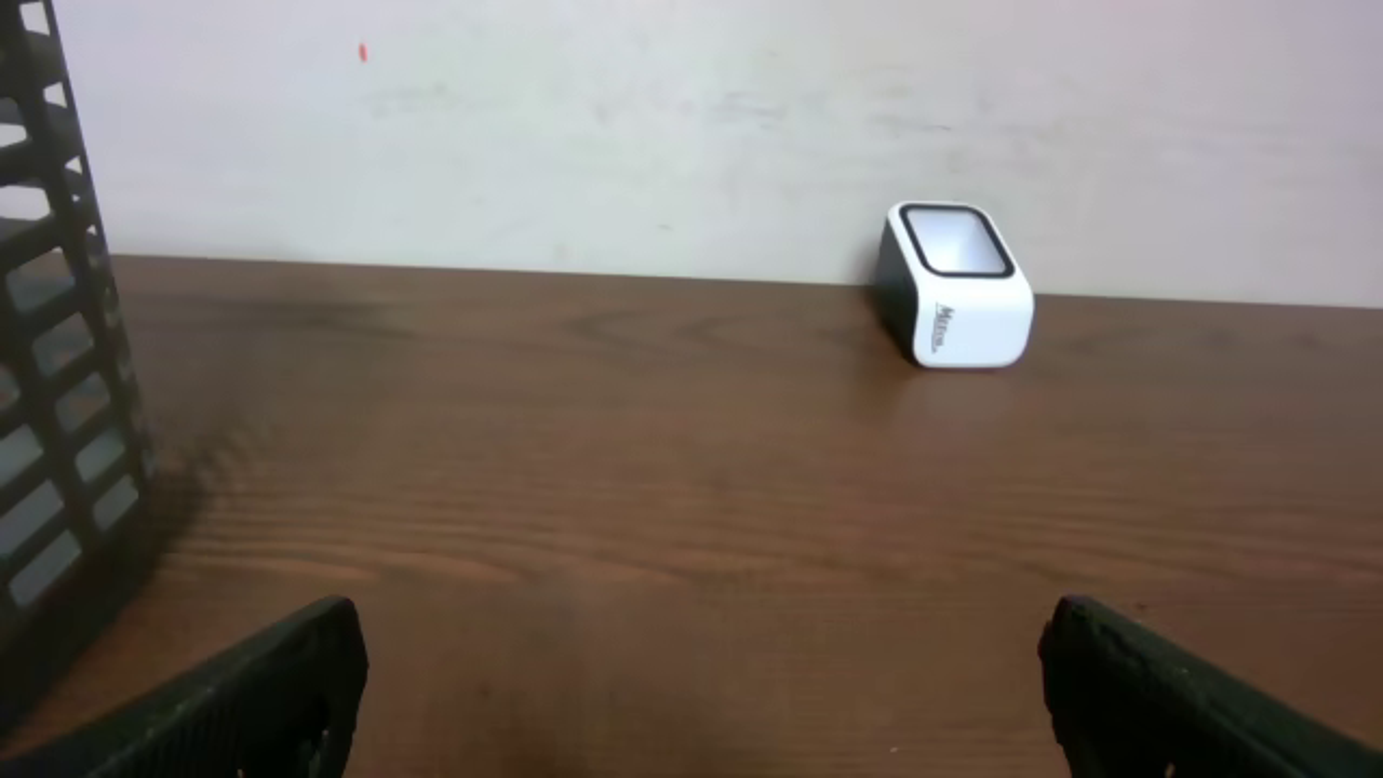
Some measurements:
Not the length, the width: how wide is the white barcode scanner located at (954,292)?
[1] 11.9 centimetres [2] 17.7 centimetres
1
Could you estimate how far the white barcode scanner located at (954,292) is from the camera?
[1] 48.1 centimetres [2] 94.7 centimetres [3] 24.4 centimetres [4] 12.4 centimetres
1
